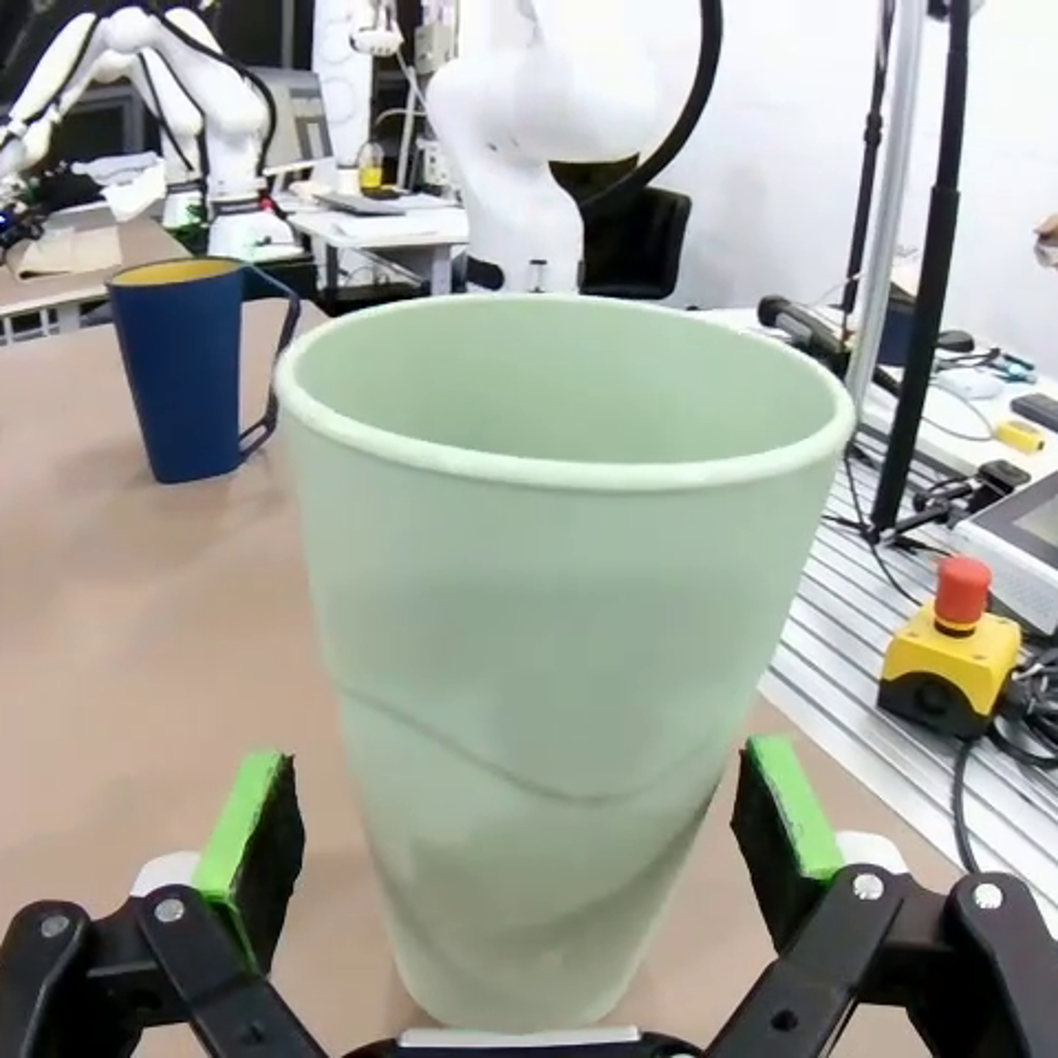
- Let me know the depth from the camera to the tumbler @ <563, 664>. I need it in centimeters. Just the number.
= 9.5
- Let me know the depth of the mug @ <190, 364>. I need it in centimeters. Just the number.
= 39.3
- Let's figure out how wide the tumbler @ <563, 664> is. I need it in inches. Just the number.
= 2.7
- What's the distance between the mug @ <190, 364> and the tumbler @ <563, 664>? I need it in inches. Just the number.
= 14.3
